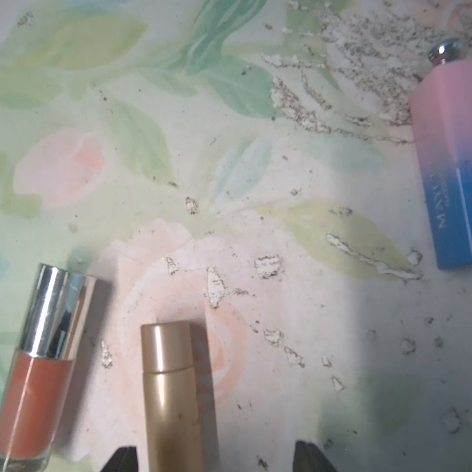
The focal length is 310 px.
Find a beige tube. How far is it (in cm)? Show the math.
Pixel: (168, 371)
Edges: (146, 420), (198, 416)
Apparent size = √((198 − 146)² + (420 − 416)²) = 52 px
Physical size ≈ 1.9 cm
Distance = focal length × physical size ÷ apparent size = 310 × 1.9 ÷ 52 = 11.3 cm
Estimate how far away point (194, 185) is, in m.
0.135
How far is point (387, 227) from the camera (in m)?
0.128
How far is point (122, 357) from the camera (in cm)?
13.2
